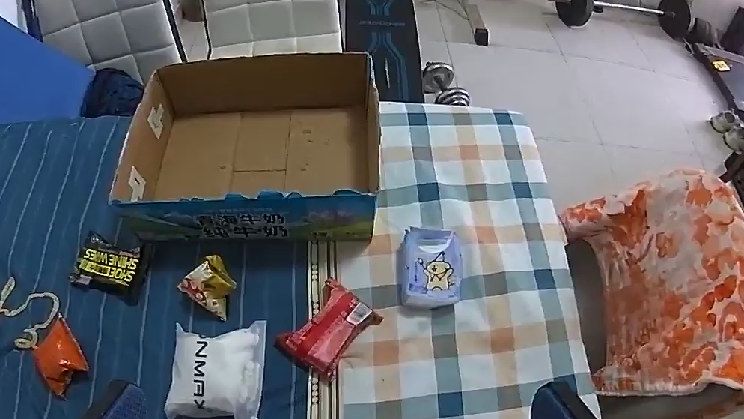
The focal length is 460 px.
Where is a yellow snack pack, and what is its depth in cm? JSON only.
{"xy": [209, 285], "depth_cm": 53.7}
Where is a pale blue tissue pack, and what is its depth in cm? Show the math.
Location: (432, 267)
Edge pixels: (430, 228), (430, 309)
Size in the image = 309 - 228 = 81 px
Physical size ≈ 10.3 cm
Depth = focal length · physical size / size in the image = 460 · 10.3 / 81 = 58.5 cm
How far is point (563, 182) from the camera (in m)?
1.505
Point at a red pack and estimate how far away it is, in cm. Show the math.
Location: (327, 334)
Edge pixels: (297, 364), (357, 297)
Size in the image = √((357 - 297)² + (364 - 297)²) = 90 px
Physical size ≈ 10.5 cm
Depth = focal length · physical size / size in the image = 460 · 10.5 / 90 = 53.7 cm
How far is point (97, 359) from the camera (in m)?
0.526
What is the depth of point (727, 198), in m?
0.491
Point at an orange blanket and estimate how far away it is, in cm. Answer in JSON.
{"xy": [679, 289], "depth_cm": 55.9}
